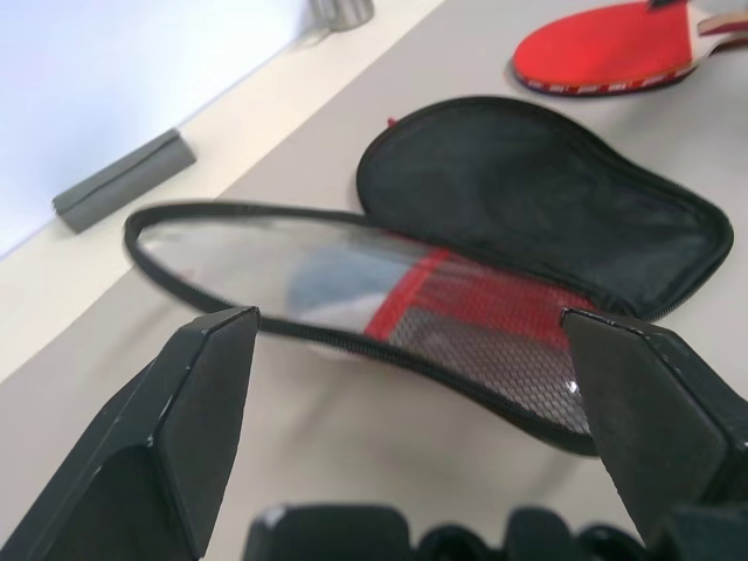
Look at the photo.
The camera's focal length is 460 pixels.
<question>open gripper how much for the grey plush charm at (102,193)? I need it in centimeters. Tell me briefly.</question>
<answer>The real width of the grey plush charm at (102,193) is roughly 5.0 cm.</answer>
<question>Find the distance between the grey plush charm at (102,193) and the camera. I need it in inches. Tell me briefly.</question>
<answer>The depth of the grey plush charm at (102,193) is 21.3 in.</answer>
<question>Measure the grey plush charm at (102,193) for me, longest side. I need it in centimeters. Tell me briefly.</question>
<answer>The estimated length of the grey plush charm at (102,193) is 17.0 cm.</answer>
